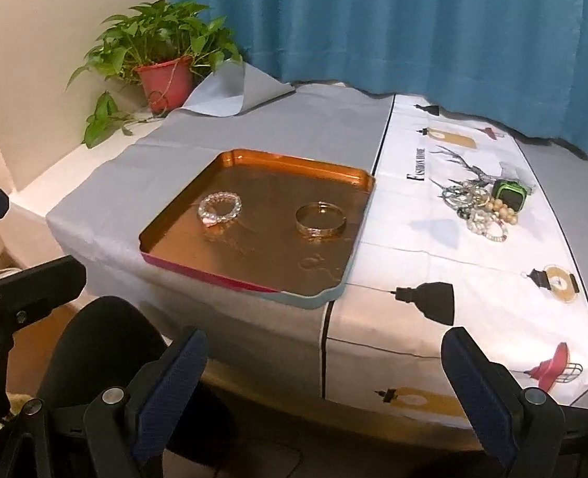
Operator: Need depth of the small green box at pixel x=510, y=194 from the camera. [inches]
Robot: 15.3
Operator: Depth-wise, which is further back, the spot at pixel x=173, y=287 or the potted plant at pixel x=163, y=52?
Robot: potted plant at pixel x=163, y=52
Operator: Say the depth of the copper tray at pixel x=270, y=177. [inches]
Robot: 18.9
